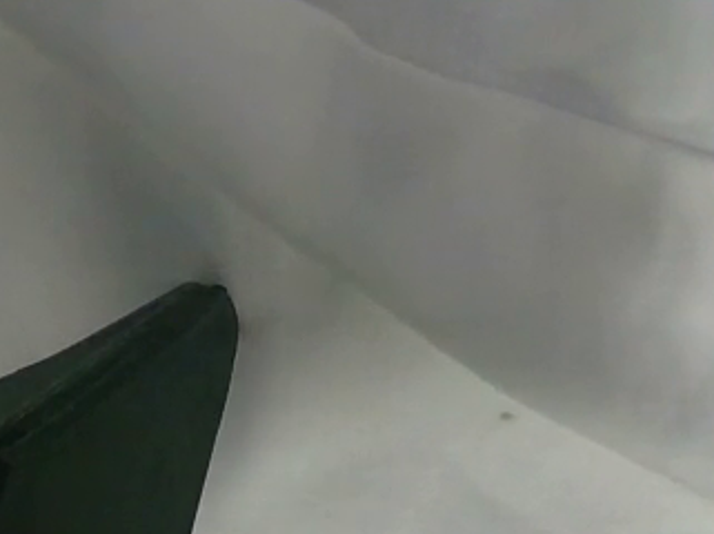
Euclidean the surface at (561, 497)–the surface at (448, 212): 7.3 centimetres.
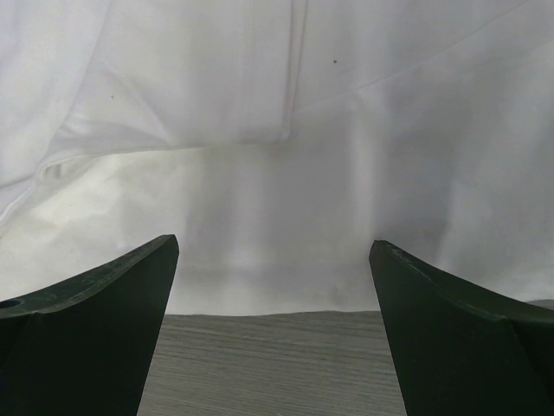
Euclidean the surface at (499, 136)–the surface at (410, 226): 4.8 centimetres.
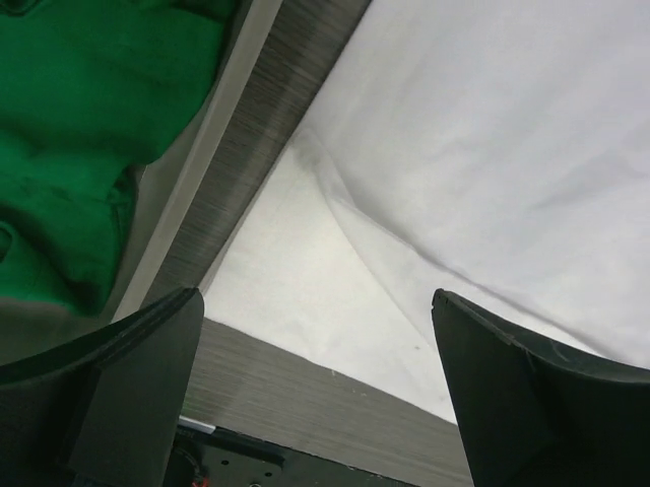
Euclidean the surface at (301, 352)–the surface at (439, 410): 12.9 centimetres.
